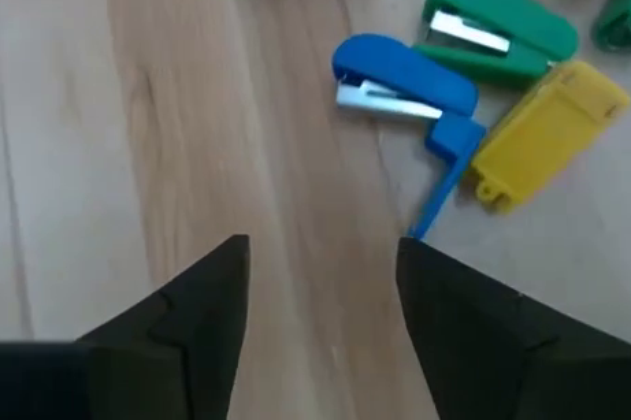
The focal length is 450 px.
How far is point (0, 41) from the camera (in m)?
0.16
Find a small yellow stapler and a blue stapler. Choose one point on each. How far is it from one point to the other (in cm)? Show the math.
Small yellow stapler: pixel (572, 106), depth ≈ 10.3 cm
Blue stapler: pixel (393, 82), depth ≈ 11.6 cm
Gap across the image ≈ 3.9 cm
Depth gap = 11.6 - 10.3 = 1.3 cm
Total distance = √(gap across the image² + depth gap²) = √(3.9² + 1.3²) = 4.1 cm
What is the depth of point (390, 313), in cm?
12.6
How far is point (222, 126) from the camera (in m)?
0.14
